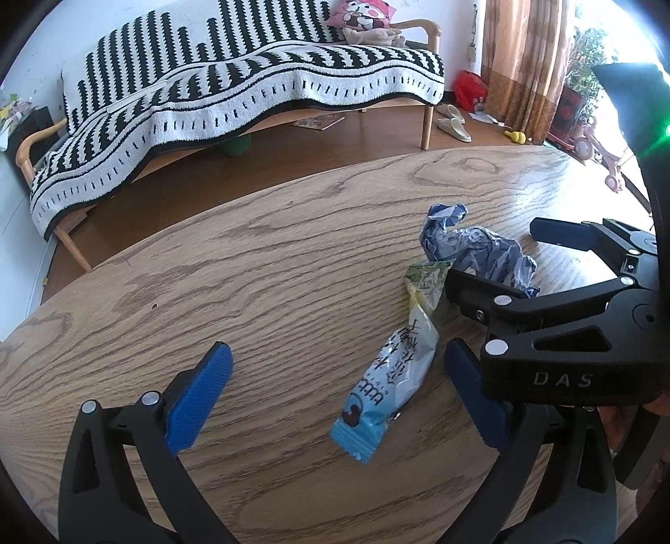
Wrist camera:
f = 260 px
The depth of the point at (523, 134) minus the depth of the snack packet at (387, 384) comes out to 116.2 centimeters.
The nearer to the camera, of the point at (224, 130) and the point at (364, 233), is the point at (364, 233).
The distance from the camera to the point at (461, 288) is 11.0 centimeters.
Comparing the point at (463, 69) and the point at (404, 357), the smaller distance from the camera belongs to the point at (404, 357).
The z-distance from the camera to the point at (388, 200) is 17.8 centimeters.
